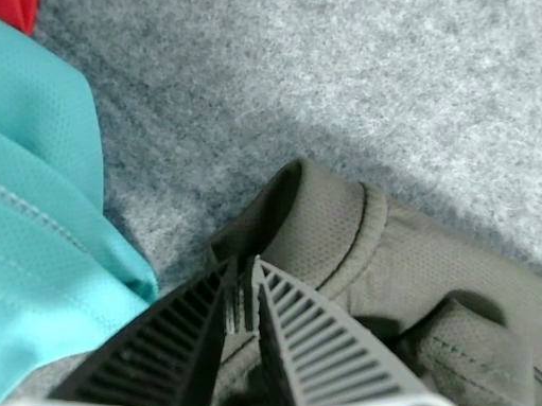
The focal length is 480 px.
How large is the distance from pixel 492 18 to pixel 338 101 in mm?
54

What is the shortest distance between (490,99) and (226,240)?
0.09 metres

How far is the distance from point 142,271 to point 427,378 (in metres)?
0.08

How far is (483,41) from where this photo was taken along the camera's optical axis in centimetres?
14.7

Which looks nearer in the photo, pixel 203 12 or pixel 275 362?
pixel 275 362

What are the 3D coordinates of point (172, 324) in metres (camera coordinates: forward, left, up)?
(0.097, 0.020, -0.025)

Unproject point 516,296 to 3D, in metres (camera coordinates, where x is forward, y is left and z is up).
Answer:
(0.141, -0.070, -0.027)

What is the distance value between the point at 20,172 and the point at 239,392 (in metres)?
0.08

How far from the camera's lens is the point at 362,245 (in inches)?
4.81

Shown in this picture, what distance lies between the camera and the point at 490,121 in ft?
0.50

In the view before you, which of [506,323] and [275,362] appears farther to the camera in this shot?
[506,323]

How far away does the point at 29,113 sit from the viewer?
4.21 inches

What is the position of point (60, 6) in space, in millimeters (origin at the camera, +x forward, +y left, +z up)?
(122, 54, 51)

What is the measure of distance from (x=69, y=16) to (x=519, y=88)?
133 mm

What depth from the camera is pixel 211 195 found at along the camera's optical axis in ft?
0.45

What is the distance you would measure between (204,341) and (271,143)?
63mm

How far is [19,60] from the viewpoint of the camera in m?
0.11

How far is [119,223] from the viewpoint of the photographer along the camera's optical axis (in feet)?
0.43

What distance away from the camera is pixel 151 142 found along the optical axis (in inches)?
5.17

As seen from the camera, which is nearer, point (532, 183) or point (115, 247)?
point (115, 247)

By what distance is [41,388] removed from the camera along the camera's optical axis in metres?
0.13
